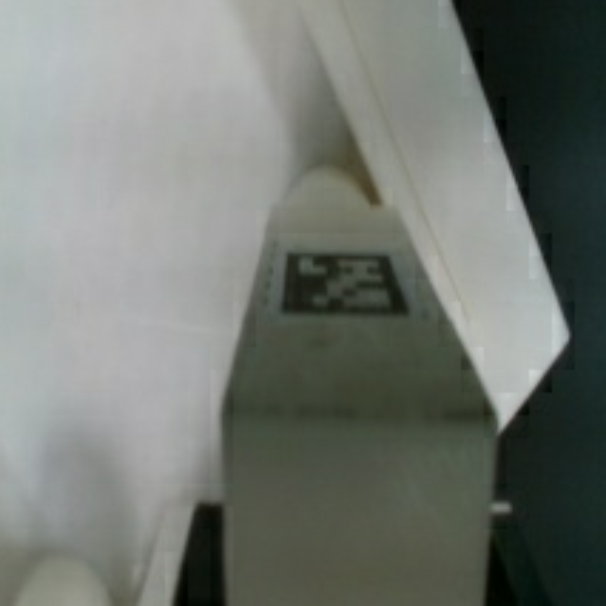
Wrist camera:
I need to know: is pixel (598, 126) over 2.5 inches from the camera? yes
I need to know: is pixel (567, 38) over 2 inches from the camera? yes
I need to know: is pixel (1, 391) over 9 inches from the camera? no
I need to know: is pixel (55, 402) over 10 inches from the camera? no
I need to know: is pixel (146, 52) over 3 inches from the camera? yes
I need to know: is pixel (169, 129) over 4 inches from the camera? yes
Tell me the distance between the camera and pixel (118, 98). [inches] 5 inches
What is the distance between pixel (567, 38) and pixel (55, 402), measured point to point? [inches] 7 inches
